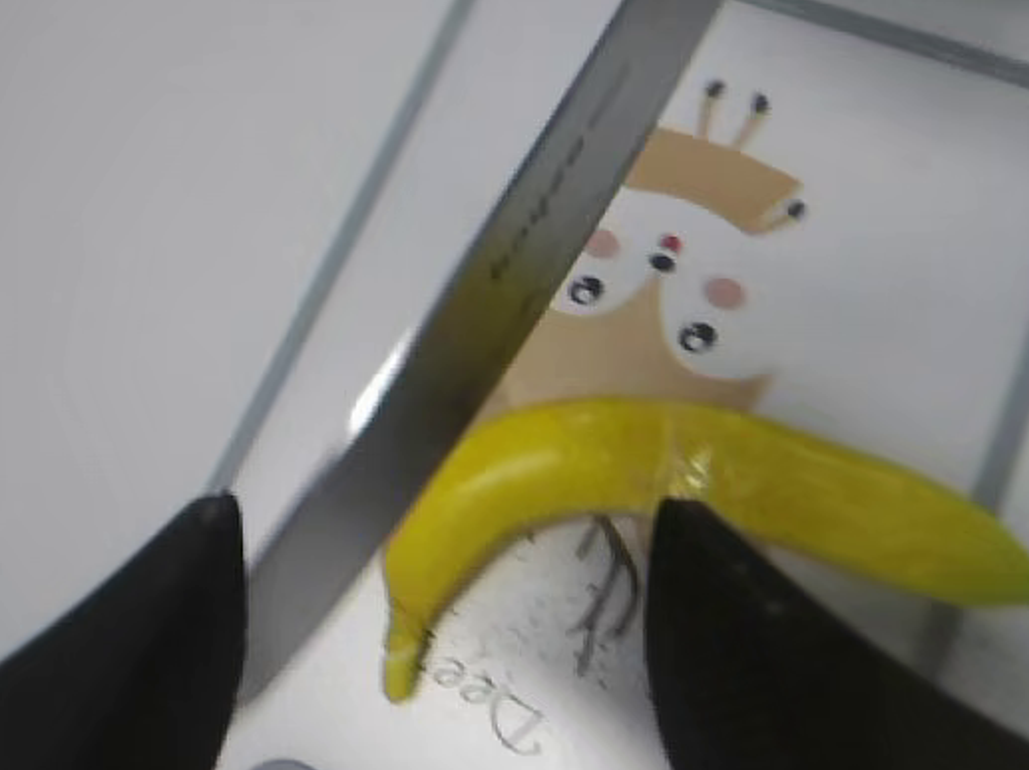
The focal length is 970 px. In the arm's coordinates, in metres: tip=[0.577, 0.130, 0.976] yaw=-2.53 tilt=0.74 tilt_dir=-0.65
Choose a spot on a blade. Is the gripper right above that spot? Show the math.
Blade: pixel (520, 243)
Spot straight below the gripper: (611, 633)
Offset right in the picture ≈ -0.024 m
Offset up in the picture ≈ 0.131 m
Picture right, in the arm's axes = (cos(yaw), sin(yaw)) = (cos(-2.53), sin(-2.53)) = (-0.819, -0.574)
Picture up, in the arm's axes = (-sin(yaw), cos(yaw)) = (0.574, -0.819)
Move = offset right · picture right + offset up · picture up = -0.024 · (-0.819, -0.574) + 0.131 · (0.574, -0.819) = (0.095, -0.094) m
Goal = tip + move = (0.577, 0.130) + (0.095, -0.094) = (0.672, 0.036) m
Length of the move = √(0.095² + (-0.094)²) = 0.134 m
Lined up (within 0.02 m)? 0.134 ≥ 0.02, so no
